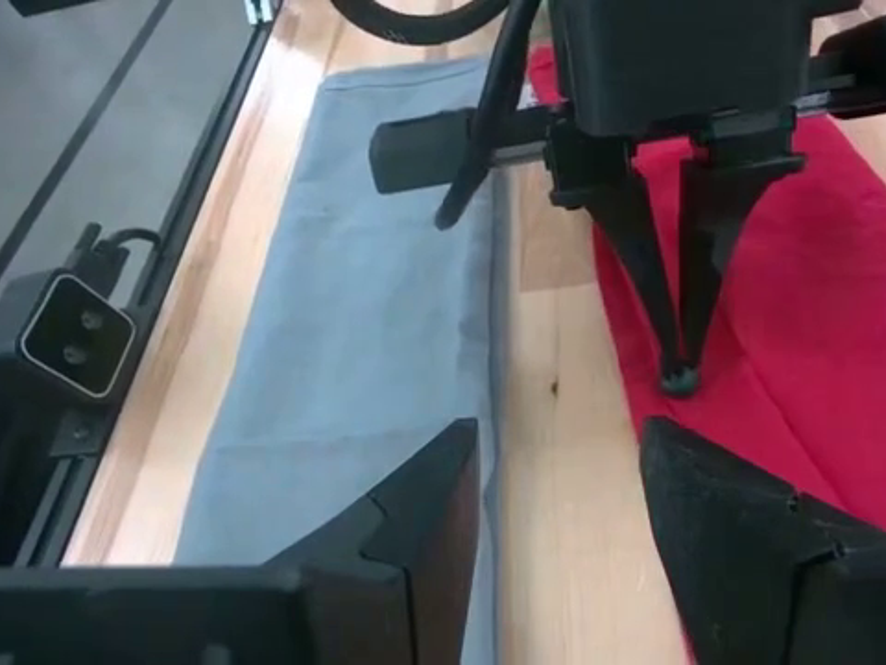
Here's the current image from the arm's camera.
Laterally, the red cloth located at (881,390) lies away from the gripper tips by 0.12 m to the right.
Along where the gripper points, the separation between its tips and the red cloth is 0.09 m.
